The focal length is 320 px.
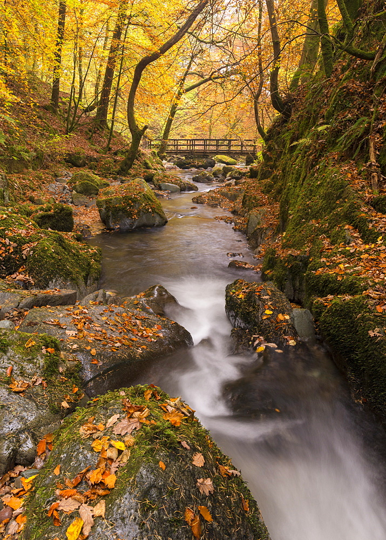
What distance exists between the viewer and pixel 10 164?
38.3 feet

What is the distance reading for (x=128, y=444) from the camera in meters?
2.22

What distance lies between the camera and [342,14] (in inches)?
221

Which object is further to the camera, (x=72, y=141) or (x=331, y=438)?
(x=72, y=141)

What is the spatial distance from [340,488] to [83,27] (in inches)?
796

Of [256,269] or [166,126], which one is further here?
[166,126]

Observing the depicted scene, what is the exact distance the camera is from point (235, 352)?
5.27 m

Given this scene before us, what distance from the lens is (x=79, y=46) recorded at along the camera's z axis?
1603 centimetres

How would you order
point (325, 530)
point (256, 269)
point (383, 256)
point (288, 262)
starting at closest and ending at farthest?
point (325, 530) → point (383, 256) → point (288, 262) → point (256, 269)

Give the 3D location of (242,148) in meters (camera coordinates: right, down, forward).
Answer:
(5.12, -12.56, 32.66)

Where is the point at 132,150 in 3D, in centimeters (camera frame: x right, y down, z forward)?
(-329, -648, 1723)

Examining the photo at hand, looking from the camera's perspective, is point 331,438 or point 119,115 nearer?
point 331,438

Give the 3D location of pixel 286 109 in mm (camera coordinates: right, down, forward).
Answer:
(3447, -5893, 11617)

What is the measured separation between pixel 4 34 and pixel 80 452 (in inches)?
603

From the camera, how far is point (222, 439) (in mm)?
3717

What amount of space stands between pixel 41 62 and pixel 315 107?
13.6m

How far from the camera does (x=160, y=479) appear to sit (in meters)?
2.04

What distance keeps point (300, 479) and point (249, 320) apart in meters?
2.51

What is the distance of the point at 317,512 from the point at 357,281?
2.77m

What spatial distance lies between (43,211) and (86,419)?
7386 mm

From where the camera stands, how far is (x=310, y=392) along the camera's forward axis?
4344mm

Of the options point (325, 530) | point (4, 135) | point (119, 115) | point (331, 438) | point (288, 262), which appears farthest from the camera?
point (119, 115)

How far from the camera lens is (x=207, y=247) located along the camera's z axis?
34.4 ft
